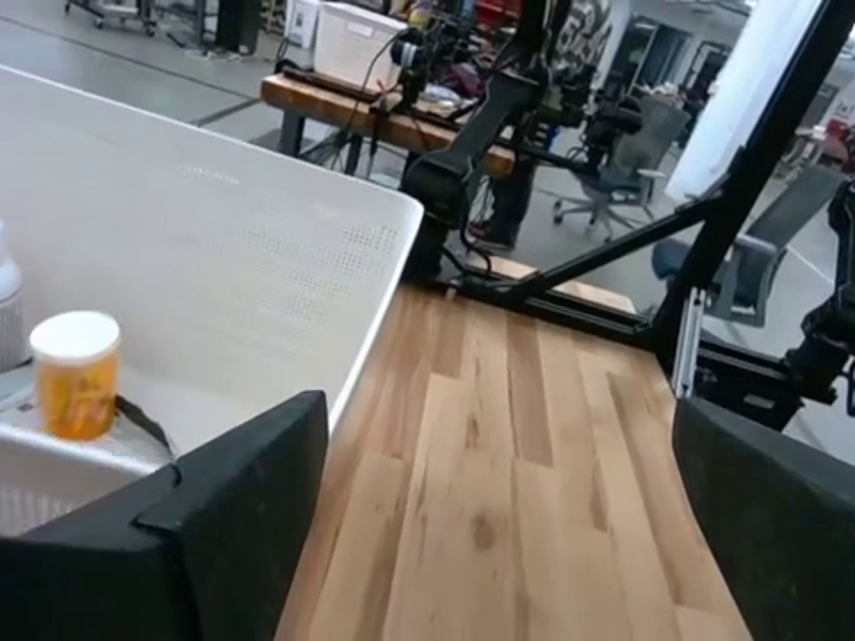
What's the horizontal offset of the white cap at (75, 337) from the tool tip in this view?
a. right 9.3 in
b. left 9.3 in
b
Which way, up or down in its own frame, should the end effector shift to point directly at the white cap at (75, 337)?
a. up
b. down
b
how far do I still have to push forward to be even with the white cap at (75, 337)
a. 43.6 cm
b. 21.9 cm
b
